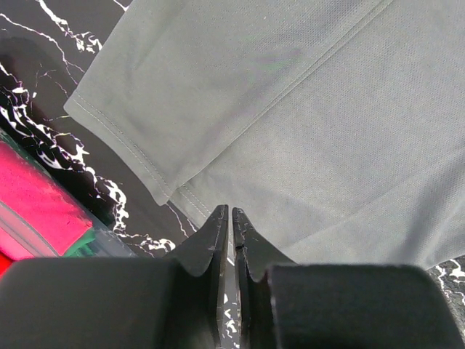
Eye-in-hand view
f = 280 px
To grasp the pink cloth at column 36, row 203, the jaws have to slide left.
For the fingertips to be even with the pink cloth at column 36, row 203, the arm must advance 6.9 centimeters.
